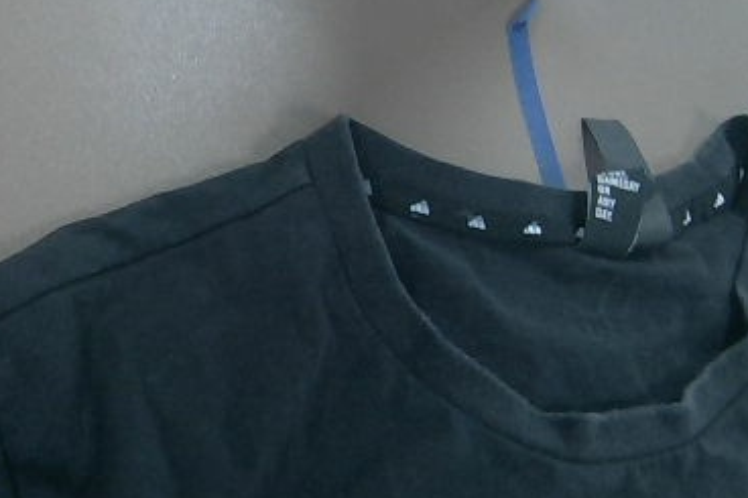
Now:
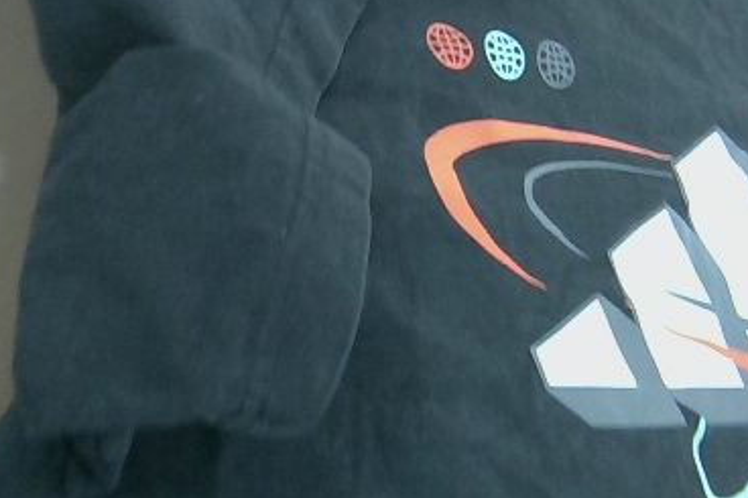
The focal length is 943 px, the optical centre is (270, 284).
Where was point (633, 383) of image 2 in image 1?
out of view
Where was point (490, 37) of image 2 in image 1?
out of view
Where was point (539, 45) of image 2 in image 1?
out of view
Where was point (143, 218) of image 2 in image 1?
out of view
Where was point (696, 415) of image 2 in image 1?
out of view
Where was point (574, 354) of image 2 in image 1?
out of view
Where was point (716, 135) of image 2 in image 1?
out of view
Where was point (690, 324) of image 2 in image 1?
out of view
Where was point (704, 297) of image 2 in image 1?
out of view
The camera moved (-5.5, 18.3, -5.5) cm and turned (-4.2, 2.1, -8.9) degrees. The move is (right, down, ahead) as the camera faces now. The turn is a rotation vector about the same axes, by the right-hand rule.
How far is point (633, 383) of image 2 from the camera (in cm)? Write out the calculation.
In image 1: out of view, so can't triangulate
Depth by eye ≈ 31.8 cm
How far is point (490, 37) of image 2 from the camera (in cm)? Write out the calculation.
In image 1: out of view, so can't triangulate
Depth by eye ≈ 31.8 cm
